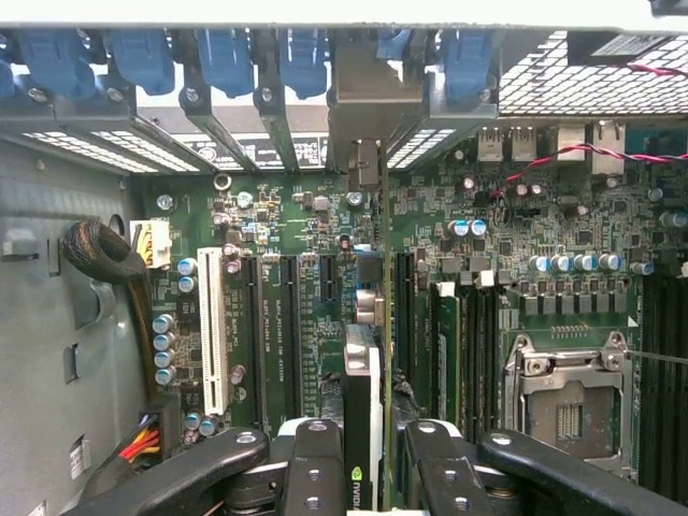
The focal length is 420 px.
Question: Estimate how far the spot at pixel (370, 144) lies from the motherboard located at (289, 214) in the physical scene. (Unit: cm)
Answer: 9.1

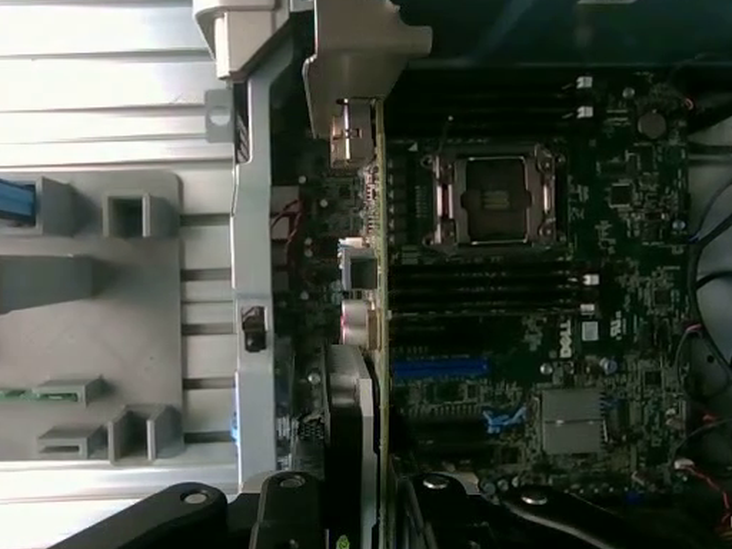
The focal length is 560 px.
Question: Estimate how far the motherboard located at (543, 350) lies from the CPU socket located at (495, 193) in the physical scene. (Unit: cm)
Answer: 11.7

